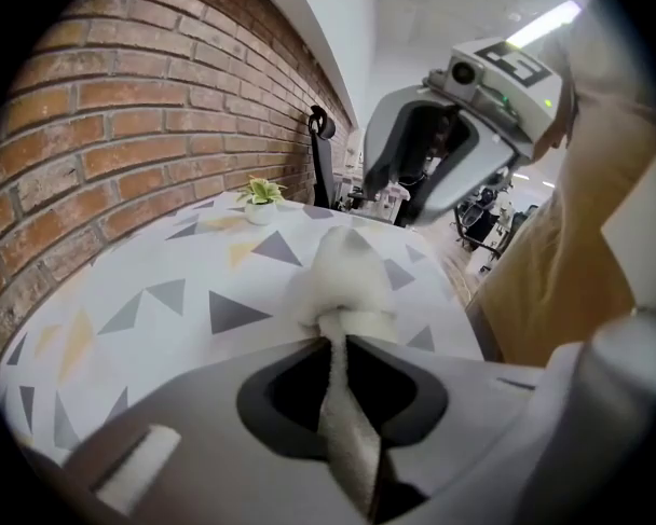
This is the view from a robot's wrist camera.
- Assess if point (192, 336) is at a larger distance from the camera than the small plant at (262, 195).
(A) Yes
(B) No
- (B)
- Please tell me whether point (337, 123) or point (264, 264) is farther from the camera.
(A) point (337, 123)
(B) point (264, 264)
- (A)
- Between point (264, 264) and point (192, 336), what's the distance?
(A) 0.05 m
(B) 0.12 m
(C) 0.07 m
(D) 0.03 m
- (B)
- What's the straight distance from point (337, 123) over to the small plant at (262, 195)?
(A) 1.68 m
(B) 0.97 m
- (A)
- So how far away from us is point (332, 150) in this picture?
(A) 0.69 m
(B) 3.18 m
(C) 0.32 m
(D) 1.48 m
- (D)
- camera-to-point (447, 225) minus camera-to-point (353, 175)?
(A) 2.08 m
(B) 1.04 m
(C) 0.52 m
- (A)
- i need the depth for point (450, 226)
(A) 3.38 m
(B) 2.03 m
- (A)
